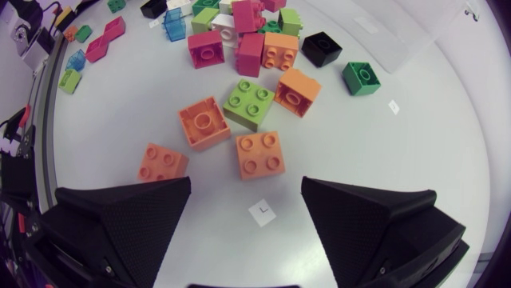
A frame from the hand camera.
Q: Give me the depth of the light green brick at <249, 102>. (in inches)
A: Its depth is about 5.5 in.
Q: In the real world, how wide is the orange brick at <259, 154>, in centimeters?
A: My estimate is 3.2 cm.
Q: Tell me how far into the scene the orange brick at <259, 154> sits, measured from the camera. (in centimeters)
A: About 12.7 cm.
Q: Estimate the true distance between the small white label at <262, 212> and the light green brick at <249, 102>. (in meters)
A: About 0.087 m, straight-line.
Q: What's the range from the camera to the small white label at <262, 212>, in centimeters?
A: Roughly 13.2 cm from the viewpoint.
